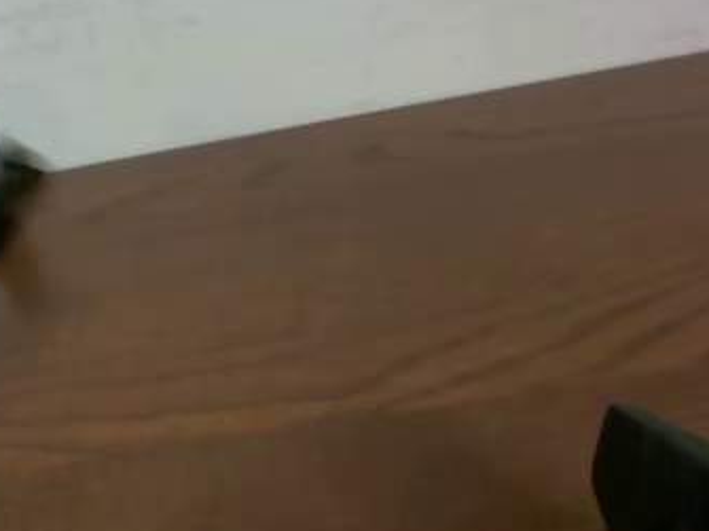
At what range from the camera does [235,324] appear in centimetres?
38.1

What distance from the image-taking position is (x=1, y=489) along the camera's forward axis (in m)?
0.297

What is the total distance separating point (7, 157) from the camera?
0.571 m

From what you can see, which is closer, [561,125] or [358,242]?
[358,242]

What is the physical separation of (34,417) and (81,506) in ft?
0.228

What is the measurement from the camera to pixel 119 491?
0.964ft

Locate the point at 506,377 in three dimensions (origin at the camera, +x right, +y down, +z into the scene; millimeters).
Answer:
(67, 51, 333)

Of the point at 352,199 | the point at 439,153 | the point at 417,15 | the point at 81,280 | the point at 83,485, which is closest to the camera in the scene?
the point at 83,485

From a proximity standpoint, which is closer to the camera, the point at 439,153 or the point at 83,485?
the point at 83,485

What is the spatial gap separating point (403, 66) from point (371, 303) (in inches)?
11.05

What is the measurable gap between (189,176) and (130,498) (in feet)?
1.004

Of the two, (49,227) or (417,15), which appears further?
(417,15)

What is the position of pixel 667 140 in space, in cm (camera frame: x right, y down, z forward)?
(20.9, -8.6, 50.3)

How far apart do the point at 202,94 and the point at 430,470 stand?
0.395 m

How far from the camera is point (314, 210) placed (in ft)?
1.554

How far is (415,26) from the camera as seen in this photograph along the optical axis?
1.883 feet

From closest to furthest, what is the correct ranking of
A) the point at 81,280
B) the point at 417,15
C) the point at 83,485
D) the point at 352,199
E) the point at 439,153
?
the point at 83,485 → the point at 81,280 → the point at 352,199 → the point at 439,153 → the point at 417,15

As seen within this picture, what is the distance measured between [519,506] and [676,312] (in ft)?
0.464

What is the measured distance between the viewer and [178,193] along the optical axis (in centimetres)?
51.7

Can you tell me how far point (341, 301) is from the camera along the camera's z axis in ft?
1.276

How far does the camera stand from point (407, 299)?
1.265 feet

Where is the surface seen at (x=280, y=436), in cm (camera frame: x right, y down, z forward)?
(-3.4, 7.7, 31.3)

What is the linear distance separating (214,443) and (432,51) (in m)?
0.402
